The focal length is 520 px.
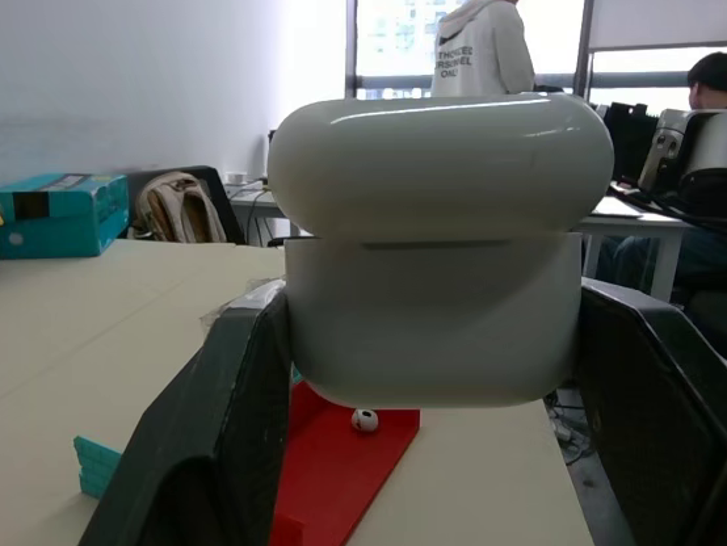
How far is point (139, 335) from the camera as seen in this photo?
0.508 m

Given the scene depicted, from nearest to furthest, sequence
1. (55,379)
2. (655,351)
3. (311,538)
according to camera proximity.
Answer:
(655,351), (311,538), (55,379)

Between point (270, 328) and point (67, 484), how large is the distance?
0.949 feet

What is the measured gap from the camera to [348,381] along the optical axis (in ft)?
0.294

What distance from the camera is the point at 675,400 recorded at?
0.205 ft

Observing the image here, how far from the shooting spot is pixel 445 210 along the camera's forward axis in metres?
0.075

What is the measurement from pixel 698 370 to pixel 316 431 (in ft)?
0.999

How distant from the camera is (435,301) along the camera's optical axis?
0.279 feet

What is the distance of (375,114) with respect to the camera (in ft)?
0.243

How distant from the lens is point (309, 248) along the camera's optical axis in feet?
0.291

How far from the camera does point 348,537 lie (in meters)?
0.263

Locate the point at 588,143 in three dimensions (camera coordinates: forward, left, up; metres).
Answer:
(0.072, -0.032, 0.018)

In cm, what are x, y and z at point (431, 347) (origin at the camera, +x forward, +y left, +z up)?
(8.6, -1.1, -1.2)

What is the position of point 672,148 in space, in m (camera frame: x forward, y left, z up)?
(0.339, -0.208, 0.084)

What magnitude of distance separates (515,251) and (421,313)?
18 mm

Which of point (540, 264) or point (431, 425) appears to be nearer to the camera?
point (540, 264)

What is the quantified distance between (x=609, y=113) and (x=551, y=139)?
0.324 meters

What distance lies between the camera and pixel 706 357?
0.064 metres

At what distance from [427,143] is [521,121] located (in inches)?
0.54

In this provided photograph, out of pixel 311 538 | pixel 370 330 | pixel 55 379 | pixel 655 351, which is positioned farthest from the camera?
pixel 55 379

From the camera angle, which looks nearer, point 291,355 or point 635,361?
point 635,361

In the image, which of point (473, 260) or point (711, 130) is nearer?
point (473, 260)

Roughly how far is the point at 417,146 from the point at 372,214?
0.012 m
